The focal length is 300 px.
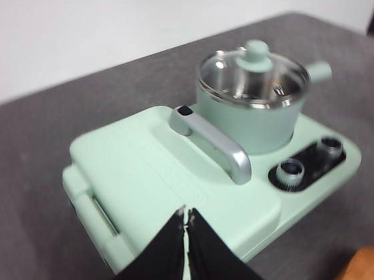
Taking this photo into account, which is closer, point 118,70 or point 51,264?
point 51,264

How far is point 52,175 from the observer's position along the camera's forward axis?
1.606 ft

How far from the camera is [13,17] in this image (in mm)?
586

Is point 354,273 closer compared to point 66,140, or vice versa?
point 354,273

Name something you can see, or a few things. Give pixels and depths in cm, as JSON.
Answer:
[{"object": "flat griddle cover", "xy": [149, 179], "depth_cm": 36.5}]

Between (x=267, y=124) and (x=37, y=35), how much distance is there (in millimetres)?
509

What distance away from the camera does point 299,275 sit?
0.36 metres

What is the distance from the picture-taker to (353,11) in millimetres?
1309

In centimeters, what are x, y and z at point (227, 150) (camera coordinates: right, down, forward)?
(4.6, 1.2, 34.4)

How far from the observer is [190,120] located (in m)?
0.39

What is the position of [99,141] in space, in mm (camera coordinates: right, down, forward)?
(-120, 3, 421)

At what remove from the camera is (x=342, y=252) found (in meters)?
0.38

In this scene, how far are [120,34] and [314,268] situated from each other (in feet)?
2.08

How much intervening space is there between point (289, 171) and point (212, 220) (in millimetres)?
138

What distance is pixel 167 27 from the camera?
80.5 centimetres

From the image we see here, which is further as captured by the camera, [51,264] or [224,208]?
[51,264]

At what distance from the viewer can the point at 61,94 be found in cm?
67.3

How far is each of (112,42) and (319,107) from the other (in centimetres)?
49.0
